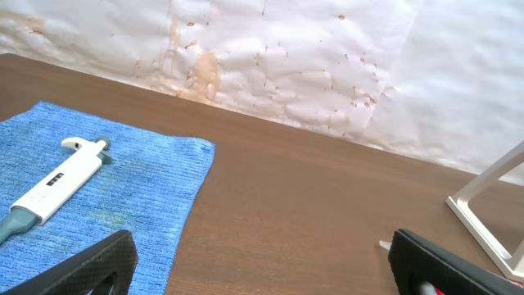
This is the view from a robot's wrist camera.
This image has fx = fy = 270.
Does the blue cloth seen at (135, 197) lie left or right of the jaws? left
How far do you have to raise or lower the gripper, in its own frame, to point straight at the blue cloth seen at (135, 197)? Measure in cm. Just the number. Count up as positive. -12.2
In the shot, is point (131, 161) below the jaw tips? no
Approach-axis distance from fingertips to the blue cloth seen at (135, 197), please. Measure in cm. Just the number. 17.9
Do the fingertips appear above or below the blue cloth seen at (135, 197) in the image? below
